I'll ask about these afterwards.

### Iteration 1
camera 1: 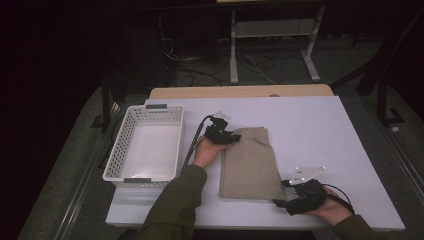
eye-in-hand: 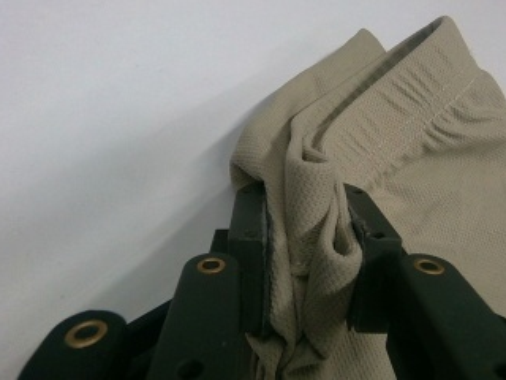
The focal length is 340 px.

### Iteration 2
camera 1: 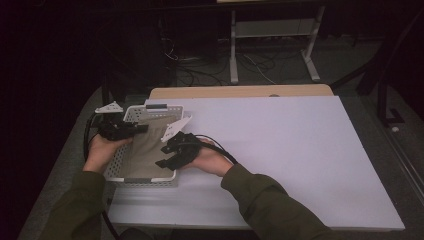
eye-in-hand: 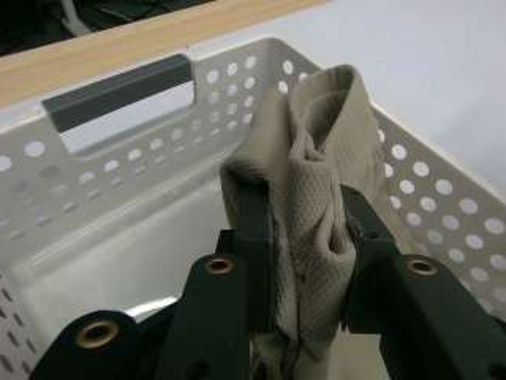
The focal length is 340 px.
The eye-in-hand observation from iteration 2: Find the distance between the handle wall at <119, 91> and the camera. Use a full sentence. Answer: The handle wall at <119, 91> appears at a camera distance of 181 millimetres.
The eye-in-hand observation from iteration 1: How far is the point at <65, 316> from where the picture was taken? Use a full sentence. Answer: The point at <65, 316> is at a depth of 95 millimetres.
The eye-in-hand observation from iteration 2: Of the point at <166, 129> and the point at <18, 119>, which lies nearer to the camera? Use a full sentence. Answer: Comparing how far the point at <166, 129> and the point at <18, 119> are from the camera, the nearer is the point at <18, 119>.
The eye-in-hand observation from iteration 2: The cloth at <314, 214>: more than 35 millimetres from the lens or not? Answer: yes
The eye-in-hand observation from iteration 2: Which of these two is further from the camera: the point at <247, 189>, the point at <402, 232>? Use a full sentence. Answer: Of the point at <247, 189> and the point at <402, 232>, the one farther from the camera is the point at <402, 232>.
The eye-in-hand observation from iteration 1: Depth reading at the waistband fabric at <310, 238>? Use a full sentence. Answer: The camera sees the waistband fabric at <310, 238> at a depth of 82 millimetres.
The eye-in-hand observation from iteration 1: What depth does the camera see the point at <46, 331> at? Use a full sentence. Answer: From the lens, the point at <46, 331> is about 93 millimetres away.
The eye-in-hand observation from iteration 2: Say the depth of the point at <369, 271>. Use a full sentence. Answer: Along the camera's viewing axis, the point at <369, 271> is 76 millimetres out.
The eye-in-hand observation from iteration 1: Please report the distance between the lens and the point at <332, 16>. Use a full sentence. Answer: The distance from the camera to the point at <332, 16> is 194 millimetres.
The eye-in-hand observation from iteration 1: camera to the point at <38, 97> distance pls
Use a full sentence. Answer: In camera coordinates, the point at <38, 97> has a depth of 128 millimetres.
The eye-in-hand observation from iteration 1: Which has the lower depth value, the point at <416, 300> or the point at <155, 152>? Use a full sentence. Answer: Of the two, the point at <416, 300> and the point at <155, 152>, the one nearest the camera is the point at <416, 300>.
